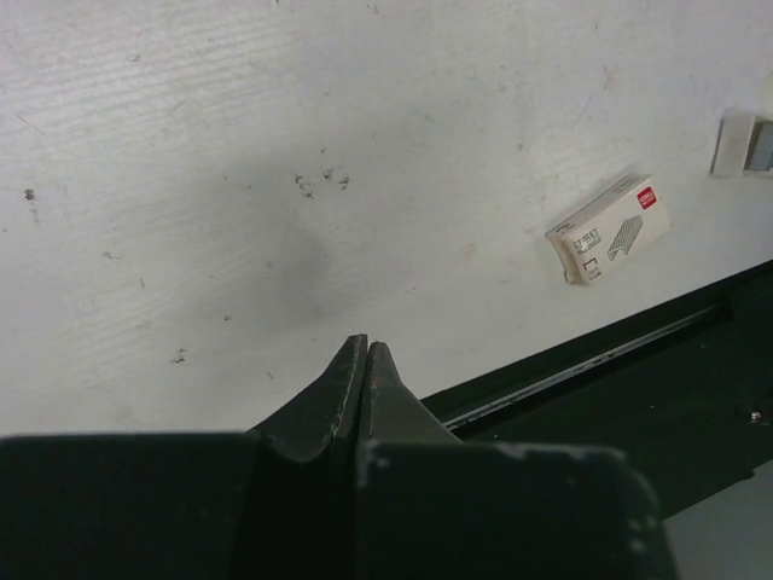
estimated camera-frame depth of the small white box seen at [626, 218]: 9 inches.
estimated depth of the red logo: 9 inches.
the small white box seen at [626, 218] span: 2 inches.
